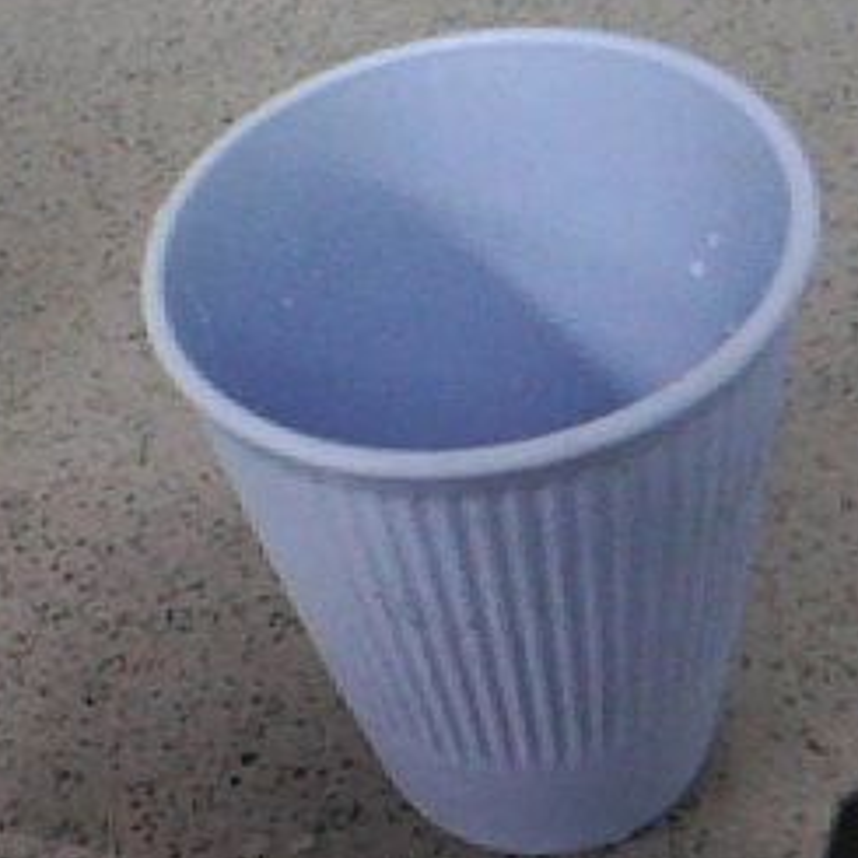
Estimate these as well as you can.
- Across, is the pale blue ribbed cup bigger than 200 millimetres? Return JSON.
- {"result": false}
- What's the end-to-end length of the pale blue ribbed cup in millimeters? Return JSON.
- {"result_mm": 107}
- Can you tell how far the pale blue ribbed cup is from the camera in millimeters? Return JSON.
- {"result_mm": 251}
